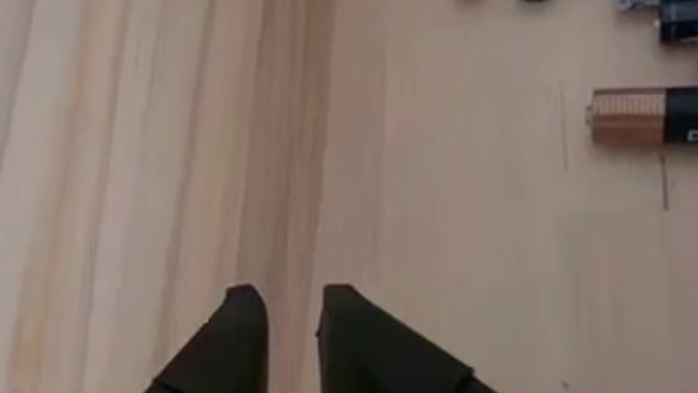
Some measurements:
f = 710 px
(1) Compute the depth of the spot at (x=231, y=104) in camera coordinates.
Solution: 0.246 m.
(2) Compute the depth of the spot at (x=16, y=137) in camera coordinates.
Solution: 0.278 m.
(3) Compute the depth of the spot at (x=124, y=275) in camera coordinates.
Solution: 0.237 m.
